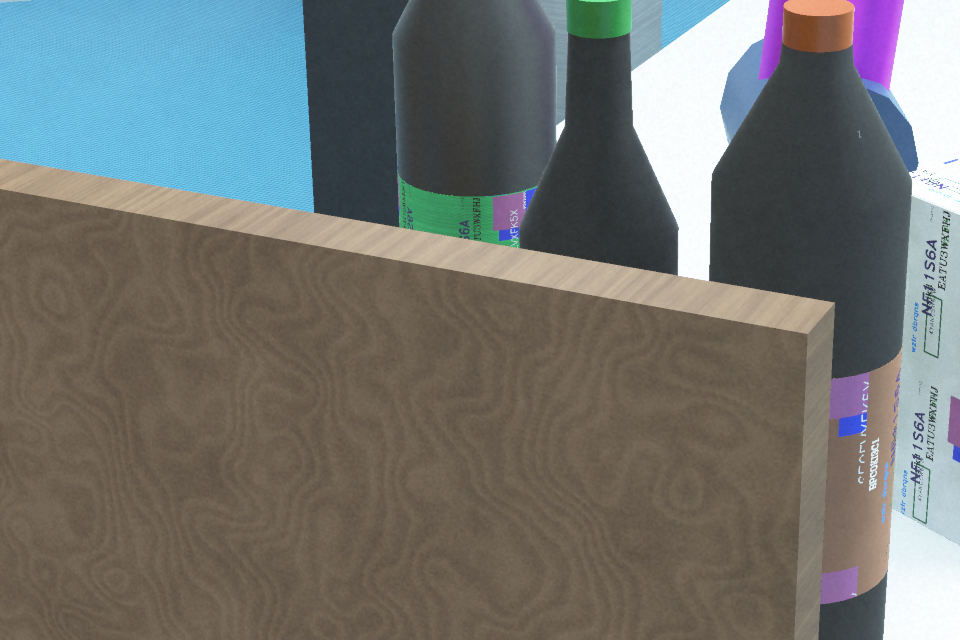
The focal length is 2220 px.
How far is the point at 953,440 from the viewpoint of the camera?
112.5 cm

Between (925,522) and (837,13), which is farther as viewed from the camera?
(925,522)

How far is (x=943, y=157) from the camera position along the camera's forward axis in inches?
65.61

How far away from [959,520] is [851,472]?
0.548ft

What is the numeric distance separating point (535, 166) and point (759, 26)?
843 millimetres

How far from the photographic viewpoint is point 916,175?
1.129 metres

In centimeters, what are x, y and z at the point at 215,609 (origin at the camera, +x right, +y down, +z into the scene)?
(-7.7, 8.4, 64.4)

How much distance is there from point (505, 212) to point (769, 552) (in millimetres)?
652

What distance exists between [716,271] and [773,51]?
0.997 ft

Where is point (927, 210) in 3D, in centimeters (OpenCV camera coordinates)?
(22.2, -5.4, 109.9)

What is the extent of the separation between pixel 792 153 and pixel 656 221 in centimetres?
10.5

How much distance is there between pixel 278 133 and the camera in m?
3.799

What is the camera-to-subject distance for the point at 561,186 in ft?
3.371

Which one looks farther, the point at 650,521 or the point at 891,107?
the point at 891,107

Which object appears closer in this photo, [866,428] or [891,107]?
[866,428]

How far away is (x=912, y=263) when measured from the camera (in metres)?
1.118

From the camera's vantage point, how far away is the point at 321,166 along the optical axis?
2.642 meters

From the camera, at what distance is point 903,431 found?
115.6 cm

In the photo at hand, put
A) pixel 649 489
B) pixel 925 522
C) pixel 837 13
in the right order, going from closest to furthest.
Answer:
pixel 649 489, pixel 837 13, pixel 925 522

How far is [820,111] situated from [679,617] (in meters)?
0.418

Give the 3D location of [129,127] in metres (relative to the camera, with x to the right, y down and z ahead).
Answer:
(-0.608, -0.334, 3.843)

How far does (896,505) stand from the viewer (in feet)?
3.855

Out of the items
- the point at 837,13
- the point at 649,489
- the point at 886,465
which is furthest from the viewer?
the point at 886,465
